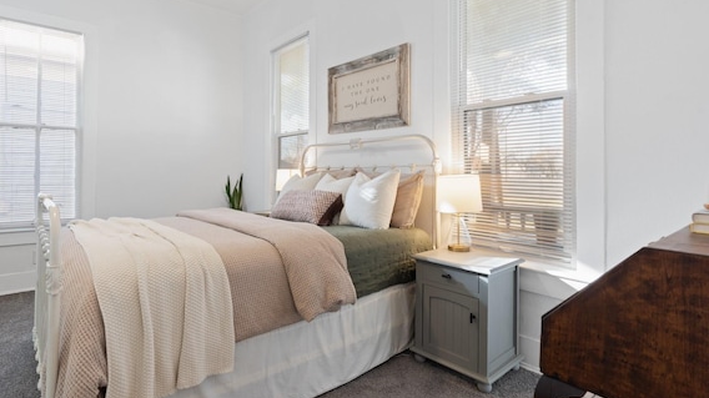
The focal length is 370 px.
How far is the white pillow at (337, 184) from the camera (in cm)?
285.0
